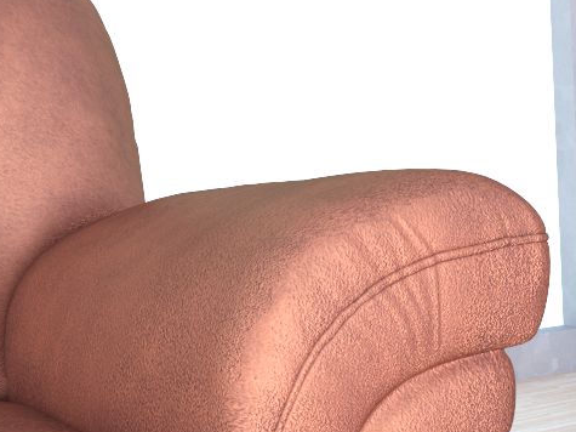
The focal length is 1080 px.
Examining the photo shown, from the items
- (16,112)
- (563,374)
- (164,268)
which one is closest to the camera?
(164,268)

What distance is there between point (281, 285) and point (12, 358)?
0.53m

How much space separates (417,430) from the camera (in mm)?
732

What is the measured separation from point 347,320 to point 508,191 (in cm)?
17

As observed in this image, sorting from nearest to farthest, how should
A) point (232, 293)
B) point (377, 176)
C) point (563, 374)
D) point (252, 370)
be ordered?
1. point (252, 370)
2. point (232, 293)
3. point (377, 176)
4. point (563, 374)

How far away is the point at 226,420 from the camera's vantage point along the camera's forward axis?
0.68m

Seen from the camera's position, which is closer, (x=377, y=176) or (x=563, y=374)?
(x=377, y=176)

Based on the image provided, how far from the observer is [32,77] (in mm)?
1287

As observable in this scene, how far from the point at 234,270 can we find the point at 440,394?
168mm

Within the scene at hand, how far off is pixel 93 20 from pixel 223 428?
876 millimetres

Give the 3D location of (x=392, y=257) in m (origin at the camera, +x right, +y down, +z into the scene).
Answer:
(0.07, 0.03, 0.72)

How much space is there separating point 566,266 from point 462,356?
9.23 ft

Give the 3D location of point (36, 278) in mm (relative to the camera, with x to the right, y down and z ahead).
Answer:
(-263, 67, 1172)

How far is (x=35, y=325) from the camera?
1.09 meters

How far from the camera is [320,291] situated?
695mm

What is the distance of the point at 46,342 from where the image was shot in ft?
3.41

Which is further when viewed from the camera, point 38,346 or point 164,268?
point 38,346

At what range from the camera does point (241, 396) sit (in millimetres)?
676

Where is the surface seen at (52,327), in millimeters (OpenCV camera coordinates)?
(-219, 105, 1036)

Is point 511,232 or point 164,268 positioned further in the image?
point 164,268

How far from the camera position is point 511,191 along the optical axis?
0.78m

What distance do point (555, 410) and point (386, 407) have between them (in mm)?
2210

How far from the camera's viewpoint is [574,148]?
3.40 meters
